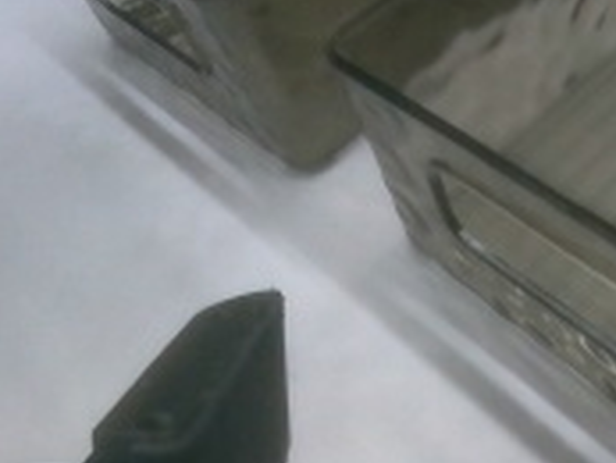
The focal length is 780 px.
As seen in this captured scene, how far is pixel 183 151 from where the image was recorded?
0.306 m

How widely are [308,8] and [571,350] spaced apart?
12.4 cm

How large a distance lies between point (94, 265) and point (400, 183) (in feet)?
0.415

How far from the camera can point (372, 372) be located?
219 mm

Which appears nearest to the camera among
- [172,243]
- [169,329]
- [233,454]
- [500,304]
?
[233,454]

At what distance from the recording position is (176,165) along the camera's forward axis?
30.2 cm

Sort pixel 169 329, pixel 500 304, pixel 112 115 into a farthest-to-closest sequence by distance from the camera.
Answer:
1. pixel 112 115
2. pixel 169 329
3. pixel 500 304

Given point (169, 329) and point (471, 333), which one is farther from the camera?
point (169, 329)

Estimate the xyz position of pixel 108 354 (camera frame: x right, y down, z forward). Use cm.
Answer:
(-6.2, 4.0, 25.7)

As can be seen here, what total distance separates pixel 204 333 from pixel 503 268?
0.117 m

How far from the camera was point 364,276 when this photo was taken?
0.791ft

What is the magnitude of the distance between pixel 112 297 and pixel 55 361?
0.027 meters

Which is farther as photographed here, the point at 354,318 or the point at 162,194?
the point at 162,194

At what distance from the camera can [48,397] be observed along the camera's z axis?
255mm

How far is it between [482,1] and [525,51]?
0.097ft

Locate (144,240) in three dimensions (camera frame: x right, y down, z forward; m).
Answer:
(-0.056, 0.004, 0.284)

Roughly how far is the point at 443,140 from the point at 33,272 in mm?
183

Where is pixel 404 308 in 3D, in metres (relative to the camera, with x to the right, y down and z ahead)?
(0.029, 0.023, 0.229)

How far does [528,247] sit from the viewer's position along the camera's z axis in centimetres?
17.0

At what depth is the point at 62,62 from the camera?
36.9 cm

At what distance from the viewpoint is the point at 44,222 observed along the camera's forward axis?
30.6 cm

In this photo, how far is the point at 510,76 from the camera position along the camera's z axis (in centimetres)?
23.6

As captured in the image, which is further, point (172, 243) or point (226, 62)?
point (172, 243)
